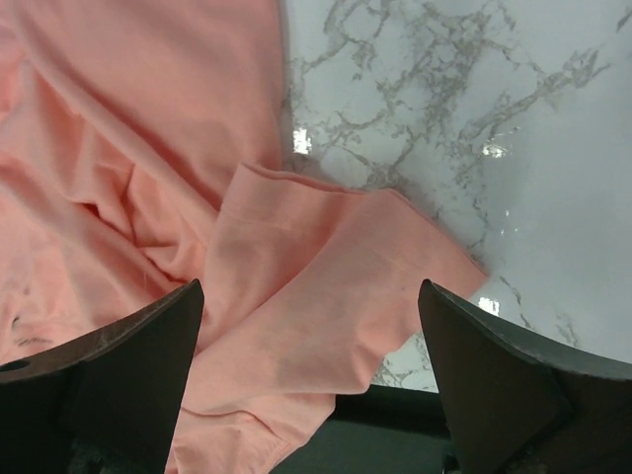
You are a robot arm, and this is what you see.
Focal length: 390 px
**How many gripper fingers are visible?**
There are two gripper fingers visible.

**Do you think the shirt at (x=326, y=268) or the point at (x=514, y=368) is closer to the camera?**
The closer one is the point at (x=514, y=368).

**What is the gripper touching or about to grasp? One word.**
Fabric

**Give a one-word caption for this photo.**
Laundry

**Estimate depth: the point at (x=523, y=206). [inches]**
About 6.9 inches from the camera.

